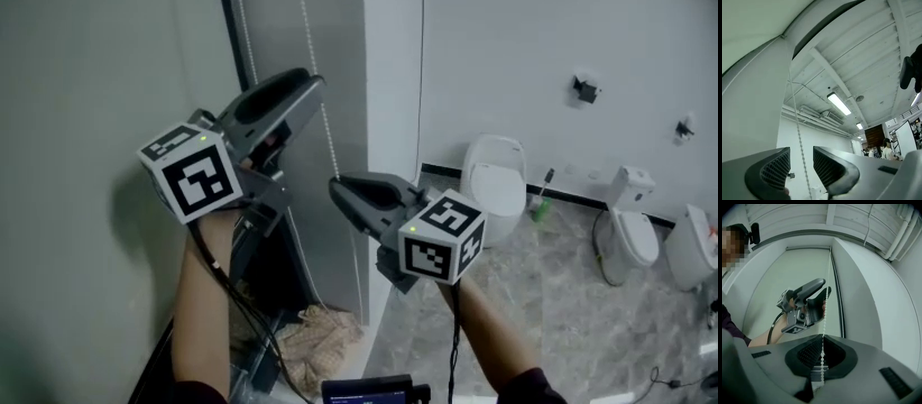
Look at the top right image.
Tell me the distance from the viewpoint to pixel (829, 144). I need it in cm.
314 centimeters
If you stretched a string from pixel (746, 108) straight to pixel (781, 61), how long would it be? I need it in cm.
41 centimeters
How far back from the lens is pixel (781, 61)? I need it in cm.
44 centimeters
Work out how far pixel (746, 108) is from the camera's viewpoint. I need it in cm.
16 centimeters
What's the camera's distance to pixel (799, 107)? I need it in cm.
246 centimeters
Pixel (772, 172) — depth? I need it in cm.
4 centimeters
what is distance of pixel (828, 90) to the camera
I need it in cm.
215 centimeters
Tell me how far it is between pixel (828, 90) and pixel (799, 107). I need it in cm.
108 centimeters
